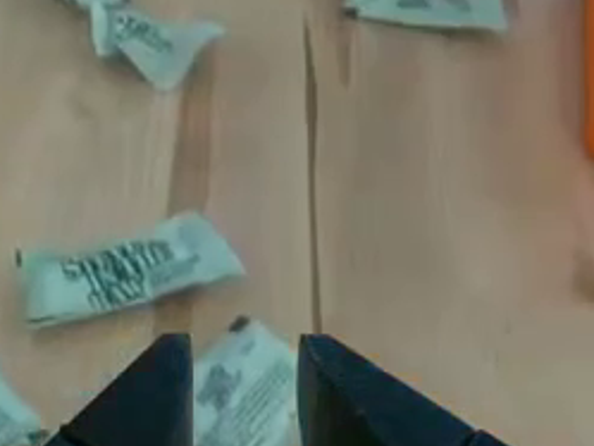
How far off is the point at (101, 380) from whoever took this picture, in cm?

The point at (101, 380) has a depth from the camera of 19.6 cm.

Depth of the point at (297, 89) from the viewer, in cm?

Relative to the camera, the point at (297, 89) sits at a depth of 28.0 cm.

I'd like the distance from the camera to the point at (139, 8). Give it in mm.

Looking through the camera, the point at (139, 8) is about 298 mm away.

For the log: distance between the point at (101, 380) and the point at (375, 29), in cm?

The point at (375, 29) lies at a distance from the point at (101, 380) of about 18.0 cm.

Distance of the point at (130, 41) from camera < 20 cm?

no

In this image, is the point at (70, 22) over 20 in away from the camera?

no

